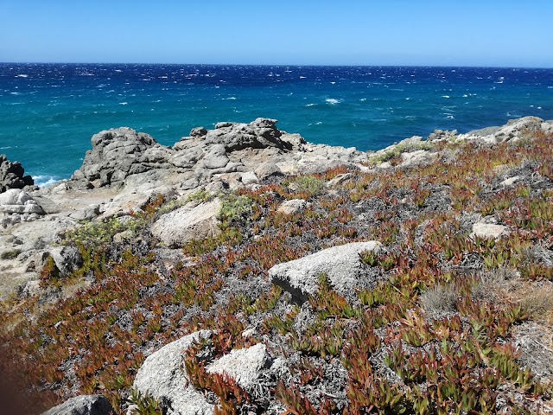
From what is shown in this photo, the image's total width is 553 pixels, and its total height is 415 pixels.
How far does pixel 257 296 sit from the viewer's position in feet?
27.1

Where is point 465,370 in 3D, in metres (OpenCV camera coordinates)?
(2.25, 1.94, 4.45)

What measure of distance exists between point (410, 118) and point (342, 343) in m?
67.8

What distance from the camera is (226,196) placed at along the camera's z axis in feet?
45.0

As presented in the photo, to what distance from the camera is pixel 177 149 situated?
34594 mm

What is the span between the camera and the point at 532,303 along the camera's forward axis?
527cm

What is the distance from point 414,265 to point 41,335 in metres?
8.90

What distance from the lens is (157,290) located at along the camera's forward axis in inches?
386

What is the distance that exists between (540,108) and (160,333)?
295 ft

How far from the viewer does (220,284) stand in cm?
909

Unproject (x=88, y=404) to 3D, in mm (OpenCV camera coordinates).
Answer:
(-2560, 2677, 5086)

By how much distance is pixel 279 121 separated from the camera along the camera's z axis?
64750mm

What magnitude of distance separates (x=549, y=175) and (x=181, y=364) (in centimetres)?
1054

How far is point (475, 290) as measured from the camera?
586 cm

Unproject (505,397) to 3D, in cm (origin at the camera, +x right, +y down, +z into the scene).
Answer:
(254, 210, 414)

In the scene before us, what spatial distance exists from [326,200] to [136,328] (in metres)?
7.25

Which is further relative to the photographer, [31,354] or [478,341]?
[31,354]

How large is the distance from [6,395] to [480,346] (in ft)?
24.1

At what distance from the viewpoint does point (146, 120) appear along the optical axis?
67562mm

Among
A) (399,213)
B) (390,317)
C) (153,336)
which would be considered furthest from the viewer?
(399,213)

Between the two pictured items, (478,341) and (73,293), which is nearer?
(478,341)

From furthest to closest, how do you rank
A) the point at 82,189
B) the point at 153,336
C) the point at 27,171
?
the point at 27,171, the point at 82,189, the point at 153,336
